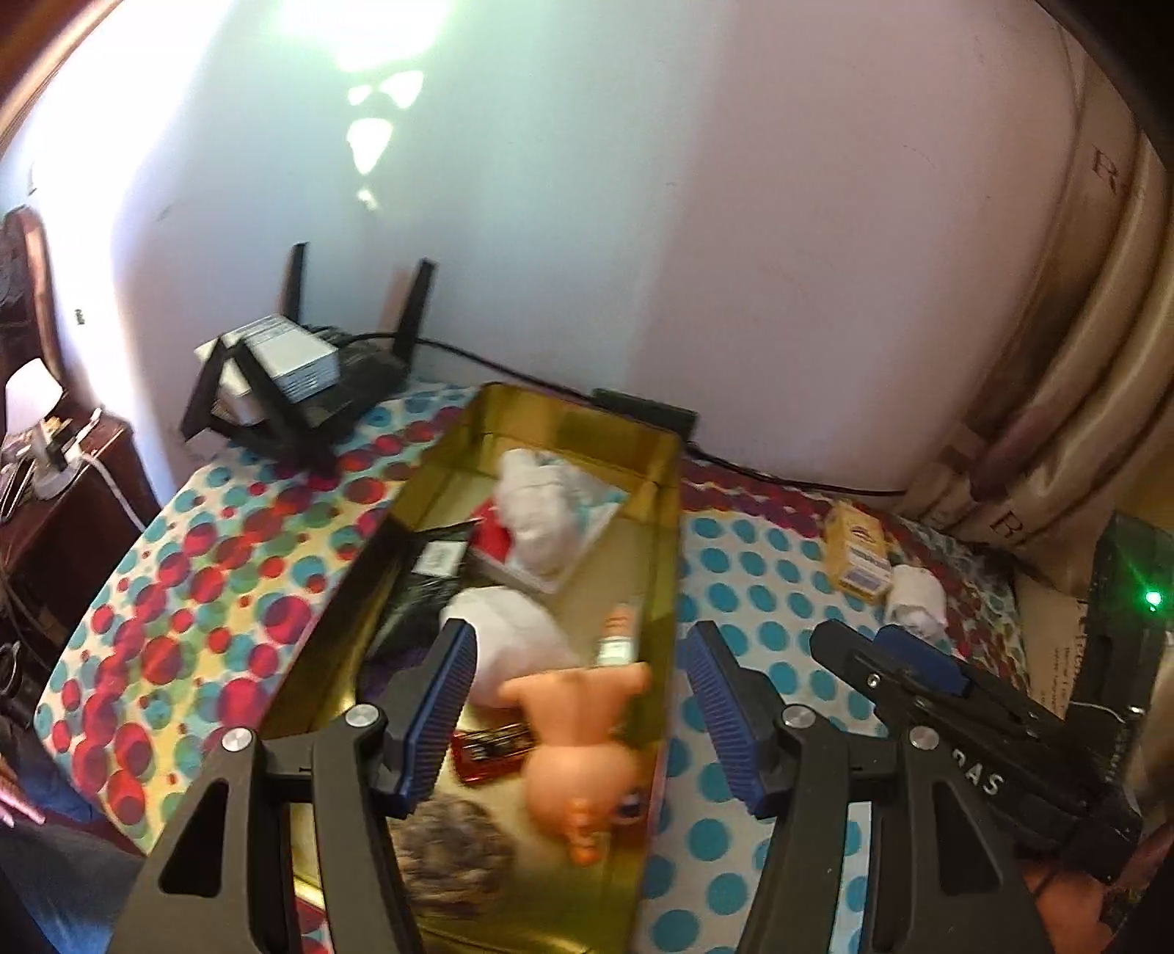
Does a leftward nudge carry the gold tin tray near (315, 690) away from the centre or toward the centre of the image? away from the centre
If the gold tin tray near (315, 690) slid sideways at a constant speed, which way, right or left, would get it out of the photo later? right
